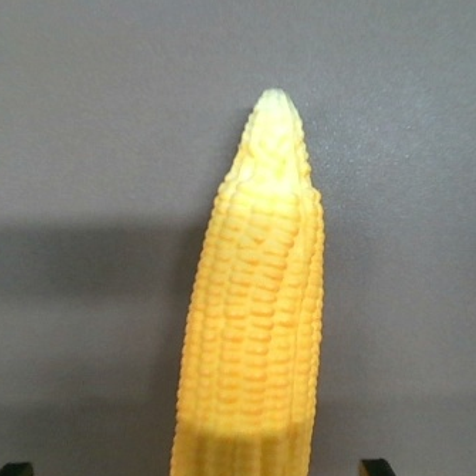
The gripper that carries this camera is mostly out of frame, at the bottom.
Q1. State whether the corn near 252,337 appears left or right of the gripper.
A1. Right

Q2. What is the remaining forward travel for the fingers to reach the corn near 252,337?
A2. Around 0.9 cm

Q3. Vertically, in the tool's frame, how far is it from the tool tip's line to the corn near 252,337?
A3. Up by 3.8 cm

